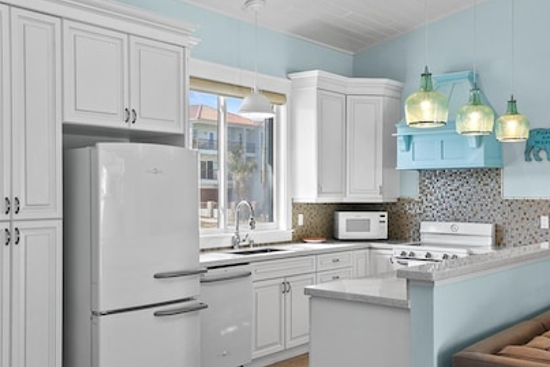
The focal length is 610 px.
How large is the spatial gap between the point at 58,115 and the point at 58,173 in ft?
1.04

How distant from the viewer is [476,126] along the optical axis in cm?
344

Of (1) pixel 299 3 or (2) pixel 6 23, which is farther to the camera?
(1) pixel 299 3

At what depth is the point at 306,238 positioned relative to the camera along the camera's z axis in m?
5.82

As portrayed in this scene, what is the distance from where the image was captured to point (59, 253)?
3.42m

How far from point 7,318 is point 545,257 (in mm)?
2891

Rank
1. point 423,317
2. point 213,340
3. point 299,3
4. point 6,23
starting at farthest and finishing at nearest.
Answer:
point 299,3, point 213,340, point 6,23, point 423,317

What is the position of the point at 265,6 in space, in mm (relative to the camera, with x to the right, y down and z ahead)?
(-74, -1443, 5036)

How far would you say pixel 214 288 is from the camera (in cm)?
422

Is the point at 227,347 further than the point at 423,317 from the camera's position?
Yes

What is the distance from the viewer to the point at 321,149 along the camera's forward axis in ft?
18.5

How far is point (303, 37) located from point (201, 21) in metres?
1.29

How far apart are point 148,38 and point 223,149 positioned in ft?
5.00

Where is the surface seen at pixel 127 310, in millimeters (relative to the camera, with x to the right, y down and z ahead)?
(-818, 708, 3482)

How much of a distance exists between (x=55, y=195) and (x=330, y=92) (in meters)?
3.05

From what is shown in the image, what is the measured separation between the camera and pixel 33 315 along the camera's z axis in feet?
10.8

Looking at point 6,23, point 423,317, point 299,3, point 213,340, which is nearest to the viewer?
point 423,317

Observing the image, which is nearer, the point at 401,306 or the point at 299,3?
the point at 401,306

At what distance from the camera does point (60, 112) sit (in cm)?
342

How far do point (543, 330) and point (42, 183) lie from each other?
2.69 meters

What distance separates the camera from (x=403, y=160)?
18.7 feet

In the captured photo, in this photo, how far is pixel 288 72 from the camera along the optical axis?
5.70 metres

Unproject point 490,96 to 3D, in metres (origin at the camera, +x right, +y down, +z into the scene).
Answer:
(1.97, -0.80, 5.50)
